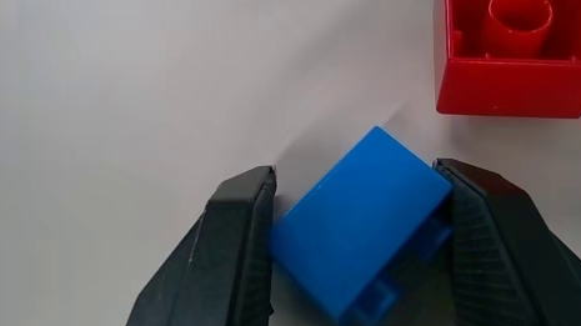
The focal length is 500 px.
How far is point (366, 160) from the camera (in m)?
0.091
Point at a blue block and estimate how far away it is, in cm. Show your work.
Location: (362, 220)
Edges: (307, 294), (425, 163)
Size in pixels = √((425 − 307)² + (294 − 163)²) = 176 px
Real size ≈ 3.1 cm
Distance = focal length × real size ÷ size in pixels = 500 × 3.1 ÷ 176 = 8.8 cm
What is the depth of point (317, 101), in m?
0.115
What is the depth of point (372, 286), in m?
0.085
